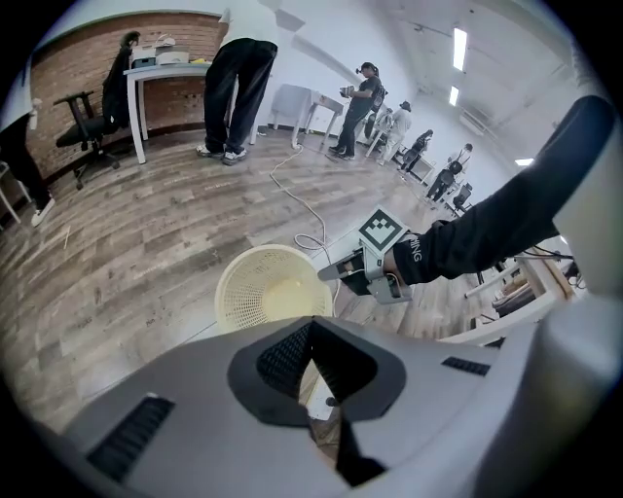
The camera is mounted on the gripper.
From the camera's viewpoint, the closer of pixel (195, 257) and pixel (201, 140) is pixel (195, 257).
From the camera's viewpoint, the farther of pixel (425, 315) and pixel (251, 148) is pixel (251, 148).
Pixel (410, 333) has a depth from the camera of 657 millimetres.
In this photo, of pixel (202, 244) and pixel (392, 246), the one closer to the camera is pixel (392, 246).
